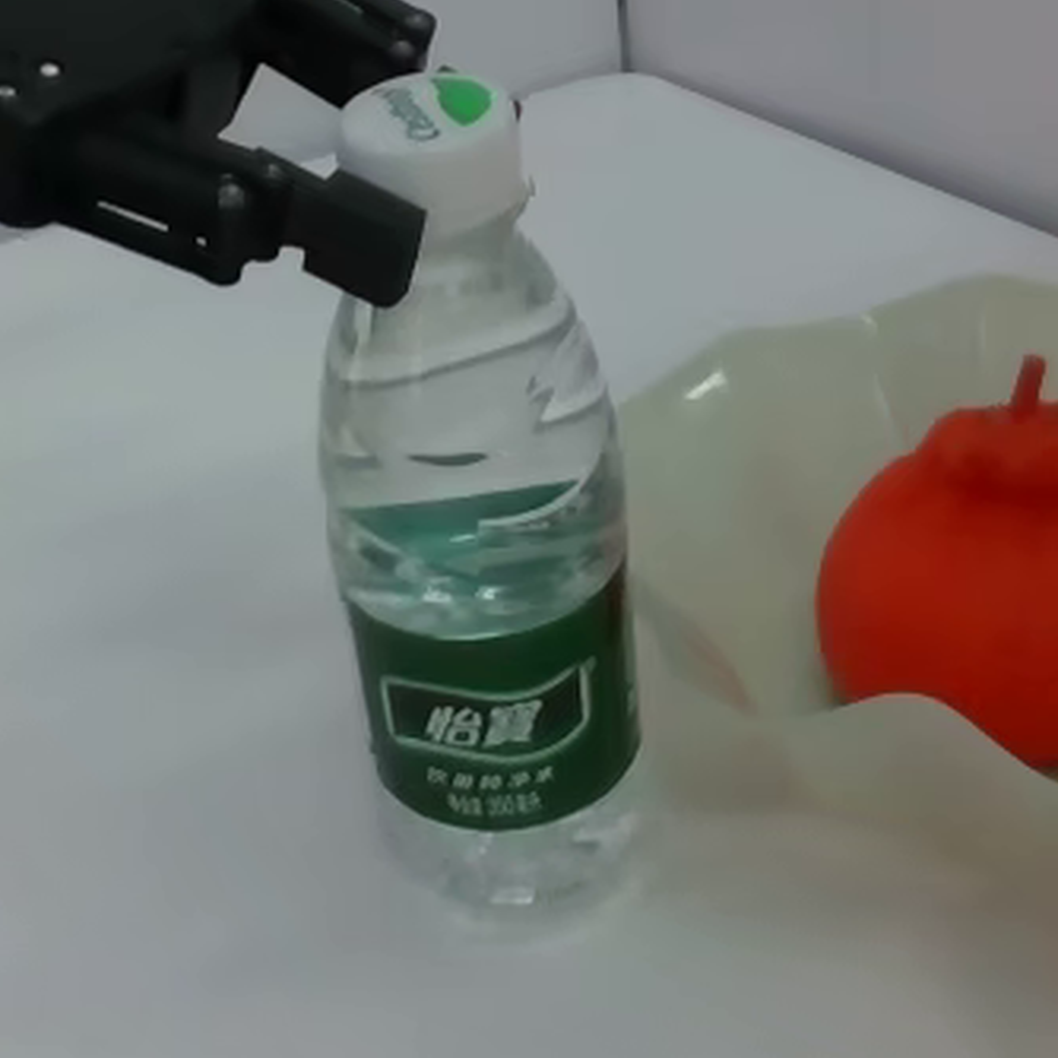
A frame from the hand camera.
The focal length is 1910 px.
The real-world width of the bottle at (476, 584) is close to 60 millimeters.
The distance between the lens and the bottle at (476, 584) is 376 millimeters.
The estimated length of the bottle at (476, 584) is 175 millimeters.
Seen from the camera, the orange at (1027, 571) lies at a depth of 416 millimeters.
